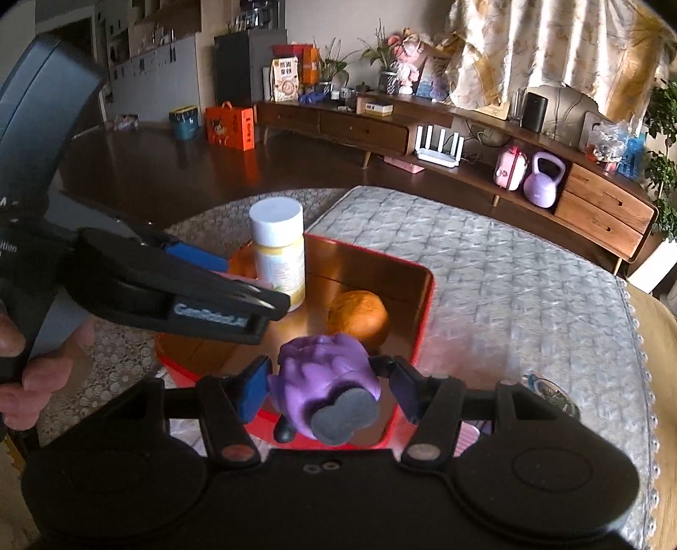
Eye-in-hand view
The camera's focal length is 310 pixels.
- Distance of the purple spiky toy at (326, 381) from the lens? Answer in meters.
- I'd say 0.12m.
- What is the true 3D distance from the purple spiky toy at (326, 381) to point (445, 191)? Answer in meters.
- Approximately 1.74m.
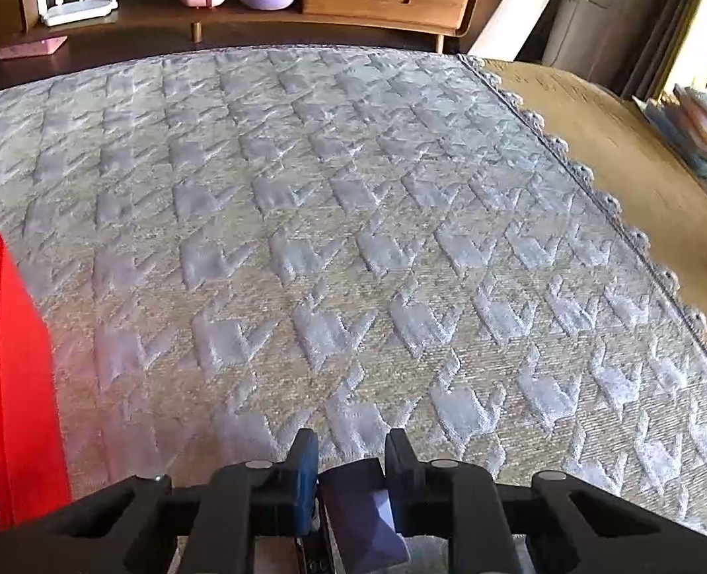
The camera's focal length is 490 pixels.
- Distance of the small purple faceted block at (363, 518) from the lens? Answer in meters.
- I'd say 0.13m.
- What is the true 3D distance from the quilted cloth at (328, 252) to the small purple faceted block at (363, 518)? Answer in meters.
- Approximately 0.14m.
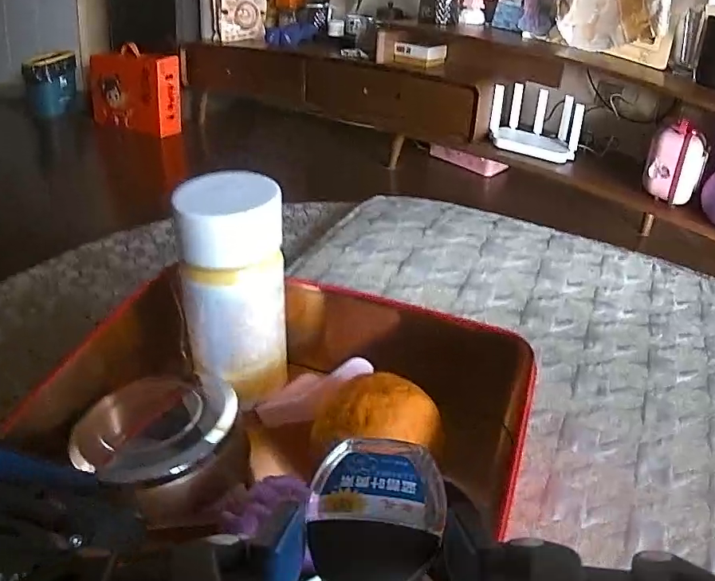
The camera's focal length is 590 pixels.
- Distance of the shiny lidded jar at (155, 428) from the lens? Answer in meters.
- I'd say 0.23m.
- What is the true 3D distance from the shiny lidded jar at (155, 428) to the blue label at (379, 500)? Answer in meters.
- Approximately 0.13m.
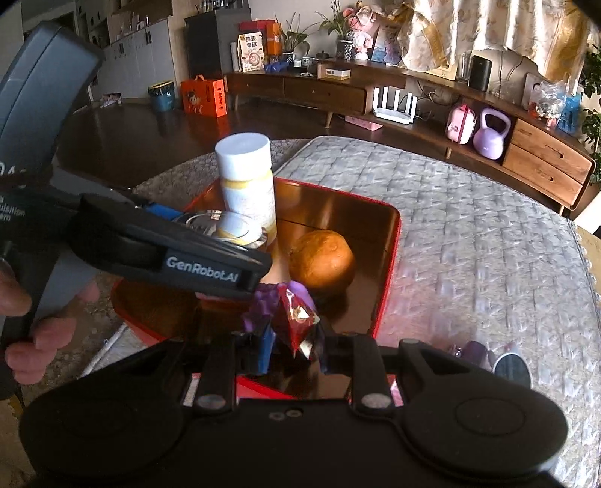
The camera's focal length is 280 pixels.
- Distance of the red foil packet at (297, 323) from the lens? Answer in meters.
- I'd say 0.12m.
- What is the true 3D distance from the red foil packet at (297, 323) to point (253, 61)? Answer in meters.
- Approximately 2.17m.
